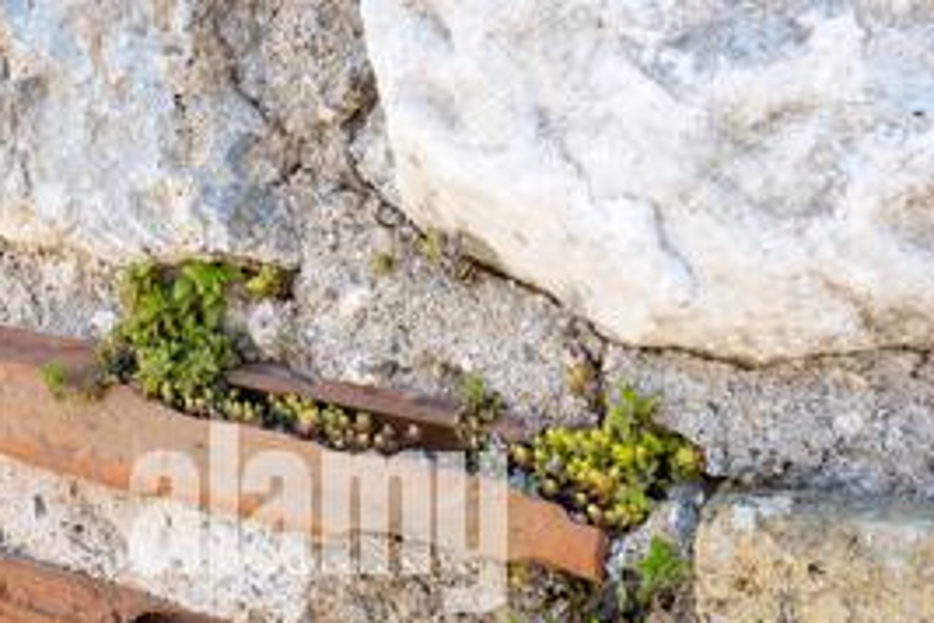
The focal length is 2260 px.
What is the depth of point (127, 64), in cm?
70.7
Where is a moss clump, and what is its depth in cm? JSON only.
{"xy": [610, 463], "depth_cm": 64.8}
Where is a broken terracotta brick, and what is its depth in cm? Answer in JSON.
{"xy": [180, 442], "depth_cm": 72.6}
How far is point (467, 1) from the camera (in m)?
0.624
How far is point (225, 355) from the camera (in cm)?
72.0
